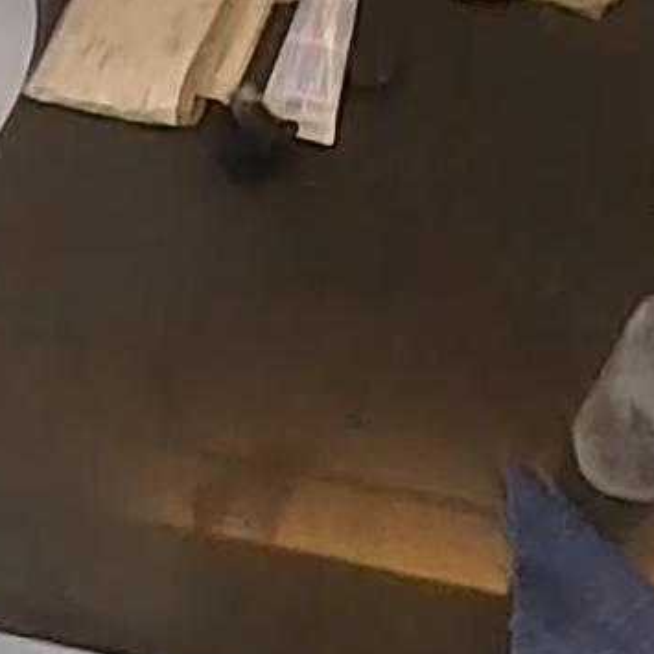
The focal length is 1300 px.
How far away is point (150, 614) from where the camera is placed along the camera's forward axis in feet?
2.068

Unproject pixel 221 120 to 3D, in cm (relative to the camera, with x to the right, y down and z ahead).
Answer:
(-5.7, -11.2, 70.0)

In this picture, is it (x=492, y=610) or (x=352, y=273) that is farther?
(x=352, y=273)

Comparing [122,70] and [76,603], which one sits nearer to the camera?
[76,603]

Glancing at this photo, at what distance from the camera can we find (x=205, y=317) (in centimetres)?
68.0

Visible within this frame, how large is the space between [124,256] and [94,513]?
0.136 meters

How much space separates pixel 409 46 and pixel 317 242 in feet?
0.420

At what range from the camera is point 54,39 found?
0.723 metres

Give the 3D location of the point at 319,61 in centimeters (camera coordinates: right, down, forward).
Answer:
(-0.4, -14.7, 71.2)

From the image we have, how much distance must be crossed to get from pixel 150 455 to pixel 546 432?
0.197 m

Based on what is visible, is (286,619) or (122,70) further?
(122,70)

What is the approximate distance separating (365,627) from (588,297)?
7.93 inches

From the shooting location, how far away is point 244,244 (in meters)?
0.687

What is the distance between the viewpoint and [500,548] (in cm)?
62.3

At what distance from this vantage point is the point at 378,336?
67.3 cm

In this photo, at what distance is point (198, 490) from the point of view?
649 mm

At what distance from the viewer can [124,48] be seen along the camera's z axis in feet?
2.347

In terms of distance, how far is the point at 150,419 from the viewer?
66.5 cm

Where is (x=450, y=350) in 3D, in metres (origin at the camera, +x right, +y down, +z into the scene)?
(0.063, 0.012, 0.669)

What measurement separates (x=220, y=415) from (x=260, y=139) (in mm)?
149

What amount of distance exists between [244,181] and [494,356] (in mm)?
162
